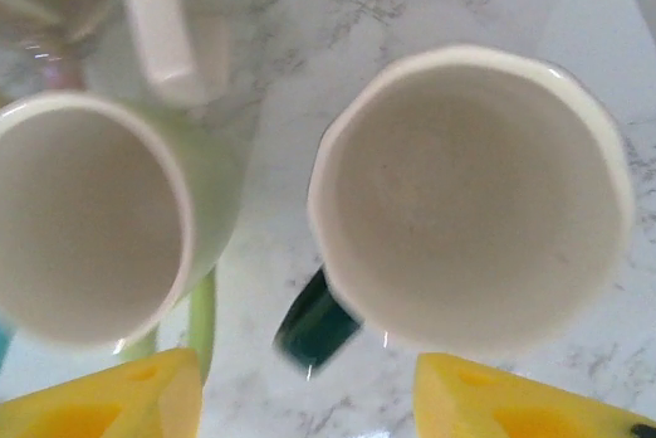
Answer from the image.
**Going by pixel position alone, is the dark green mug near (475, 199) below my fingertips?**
no

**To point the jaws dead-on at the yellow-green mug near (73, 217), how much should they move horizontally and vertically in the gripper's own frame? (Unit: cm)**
9.5 cm to the left / 2.3 cm down

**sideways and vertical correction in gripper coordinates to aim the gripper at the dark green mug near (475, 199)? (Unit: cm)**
7.6 cm to the right / 3.0 cm down

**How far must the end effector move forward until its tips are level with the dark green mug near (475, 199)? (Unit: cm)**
13.5 cm

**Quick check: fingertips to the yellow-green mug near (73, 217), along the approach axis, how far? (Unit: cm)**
10.4 cm

